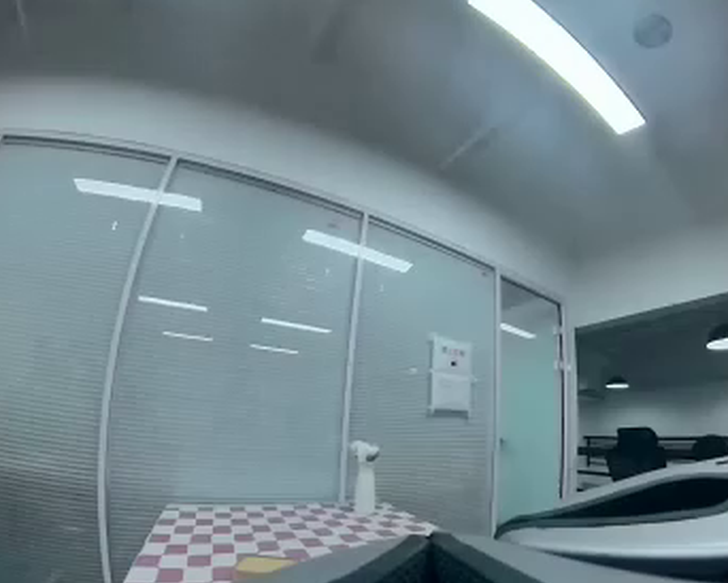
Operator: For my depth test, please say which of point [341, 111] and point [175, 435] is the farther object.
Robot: Point [341, 111], it's more distant.
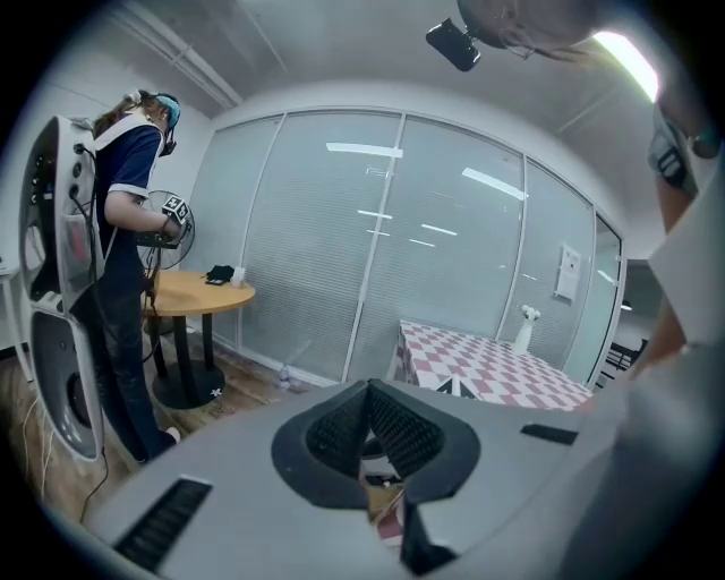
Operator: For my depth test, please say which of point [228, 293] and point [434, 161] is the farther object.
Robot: Point [434, 161], it's more distant.
